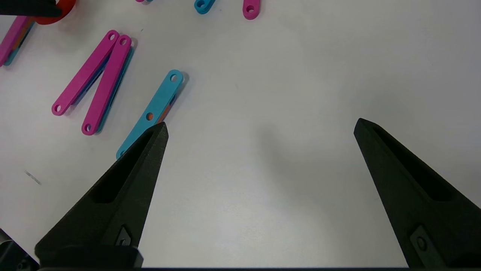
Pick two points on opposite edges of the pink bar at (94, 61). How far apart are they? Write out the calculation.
Real size ≈ 12.9 cm
Edge pixels: (54, 114), (117, 32)
Size in the image = sqrt((117 - 54)^2 + (114 - 32)^2) = 103 px
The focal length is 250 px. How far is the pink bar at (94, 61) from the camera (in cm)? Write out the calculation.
Depth = focal length * real size / size in the image = 250 * 12.9 / 103 = 31.3 cm
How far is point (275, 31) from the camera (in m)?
0.263
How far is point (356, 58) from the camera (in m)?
0.238
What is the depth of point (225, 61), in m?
0.271
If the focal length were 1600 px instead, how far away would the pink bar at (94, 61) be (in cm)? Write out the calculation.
Depth = focal length * real size / size in the image = 1600 * 12.9 / 103 = 200.4 cm
